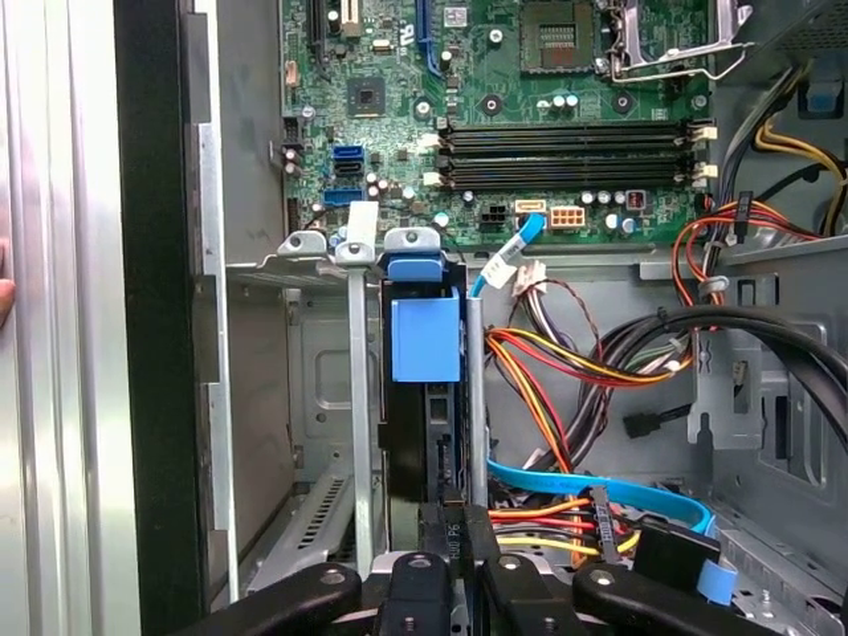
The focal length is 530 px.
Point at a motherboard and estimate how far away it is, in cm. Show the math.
Pixel: (472, 115)
Edges: (284, 124), (696, 124)
Span in pixels = 696 - 284 = 412 px
Actual span ≈ 22.8 cm
Depth = focal length * actual span / span in pixels = 530 * 22.8 / 412 = 29.3 cm
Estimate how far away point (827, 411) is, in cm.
19.6
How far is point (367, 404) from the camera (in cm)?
16.8
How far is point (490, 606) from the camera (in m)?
0.104
